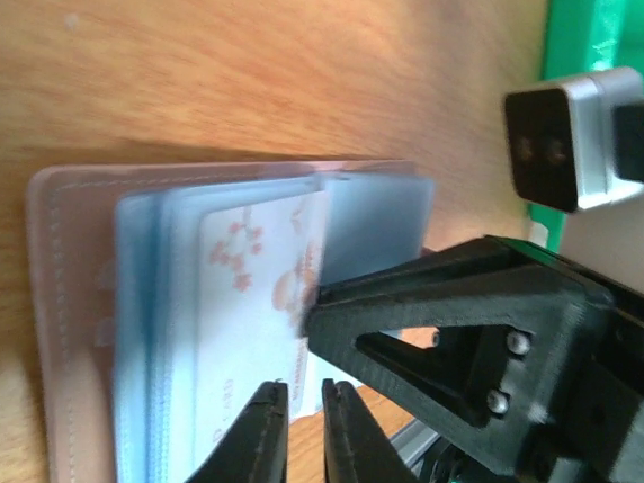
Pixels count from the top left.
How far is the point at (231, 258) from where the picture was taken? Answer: Maybe 111 millimeters.
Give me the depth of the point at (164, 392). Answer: Roughly 105 millimeters.
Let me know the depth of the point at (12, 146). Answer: It's roughly 75 millimeters from the lens.
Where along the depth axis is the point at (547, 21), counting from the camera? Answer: Estimated at 312 millimeters.
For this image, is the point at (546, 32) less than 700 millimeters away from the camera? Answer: Yes.
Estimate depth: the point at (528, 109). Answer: Depth: 154 millimeters.
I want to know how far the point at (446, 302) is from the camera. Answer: It's 134 millimeters away.
